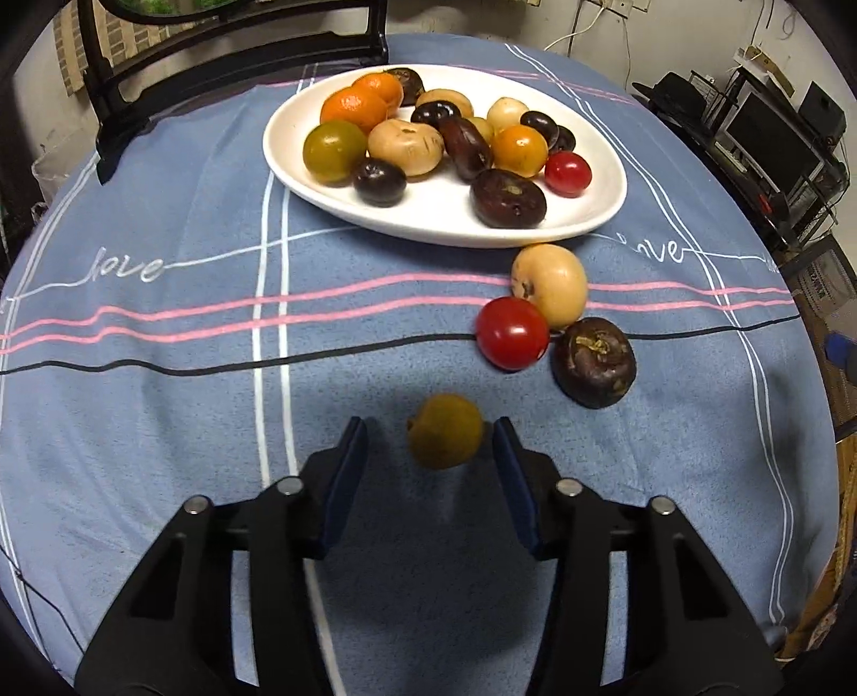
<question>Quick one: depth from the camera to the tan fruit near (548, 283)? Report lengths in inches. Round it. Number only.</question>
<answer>5</answer>
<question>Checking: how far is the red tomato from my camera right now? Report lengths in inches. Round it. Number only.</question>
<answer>5</answer>
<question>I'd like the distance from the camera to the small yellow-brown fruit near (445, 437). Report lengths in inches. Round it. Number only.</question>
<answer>4</answer>
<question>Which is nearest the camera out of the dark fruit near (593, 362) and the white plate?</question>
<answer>dark fruit</answer>
